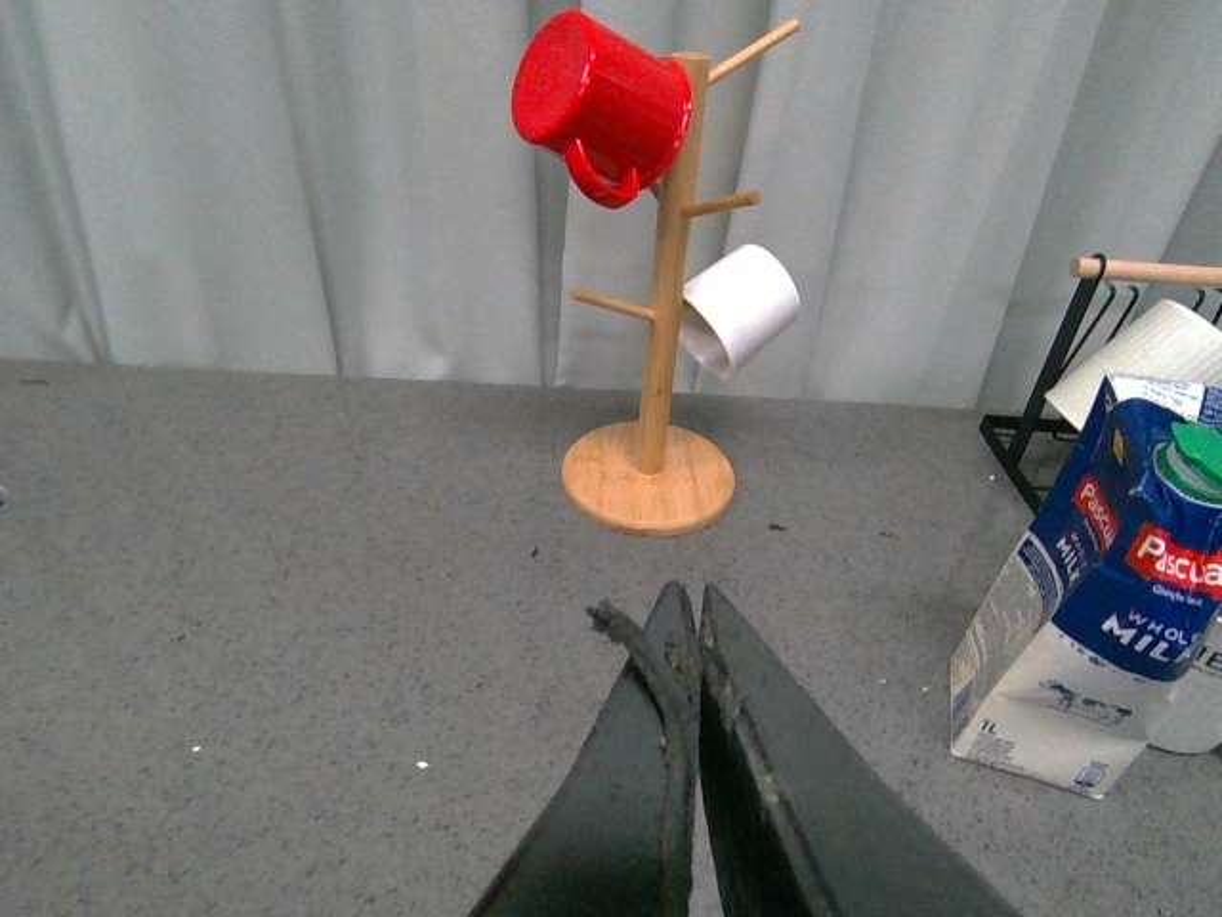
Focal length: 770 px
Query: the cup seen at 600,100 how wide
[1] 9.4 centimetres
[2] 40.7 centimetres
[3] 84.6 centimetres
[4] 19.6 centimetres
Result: 1
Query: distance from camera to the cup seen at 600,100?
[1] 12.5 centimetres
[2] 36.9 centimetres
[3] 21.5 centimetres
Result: 2
